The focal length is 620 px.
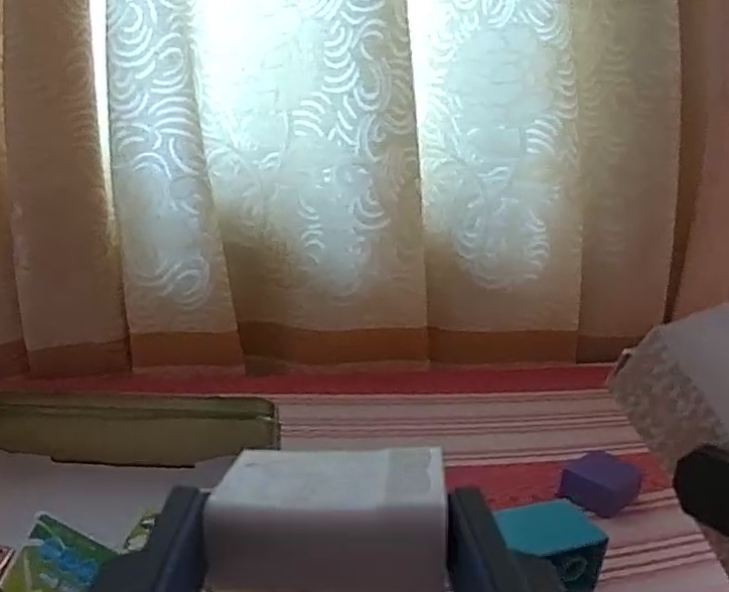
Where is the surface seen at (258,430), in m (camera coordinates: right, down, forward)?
(-0.059, 0.074, 0.332)

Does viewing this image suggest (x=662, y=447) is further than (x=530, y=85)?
No

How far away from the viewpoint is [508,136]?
19.46 inches

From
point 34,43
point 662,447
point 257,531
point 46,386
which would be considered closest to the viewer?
point 257,531

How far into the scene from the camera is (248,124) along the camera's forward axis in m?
0.494

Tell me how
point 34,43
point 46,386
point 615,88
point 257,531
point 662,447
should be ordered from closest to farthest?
1. point 257,531
2. point 662,447
3. point 34,43
4. point 46,386
5. point 615,88

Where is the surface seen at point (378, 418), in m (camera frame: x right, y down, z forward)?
(0.010, 0.088, 0.438)

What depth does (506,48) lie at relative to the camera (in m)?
0.472

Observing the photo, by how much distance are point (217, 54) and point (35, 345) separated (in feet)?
0.938

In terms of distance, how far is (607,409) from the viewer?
462mm

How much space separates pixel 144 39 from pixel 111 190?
12.2 centimetres

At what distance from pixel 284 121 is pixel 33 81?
20.2 centimetres

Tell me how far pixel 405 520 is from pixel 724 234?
59.1 cm

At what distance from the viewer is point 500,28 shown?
1.534 ft

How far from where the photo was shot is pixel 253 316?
51.6 centimetres

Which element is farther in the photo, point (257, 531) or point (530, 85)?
point (530, 85)

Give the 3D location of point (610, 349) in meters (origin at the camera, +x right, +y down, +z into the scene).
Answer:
(0.246, 0.050, 0.579)

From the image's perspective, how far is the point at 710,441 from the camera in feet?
0.437

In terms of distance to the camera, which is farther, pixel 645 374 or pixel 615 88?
pixel 615 88

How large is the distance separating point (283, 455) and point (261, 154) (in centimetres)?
40.5

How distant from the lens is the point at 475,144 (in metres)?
0.502

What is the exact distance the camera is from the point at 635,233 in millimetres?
548

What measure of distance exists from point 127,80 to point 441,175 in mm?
268
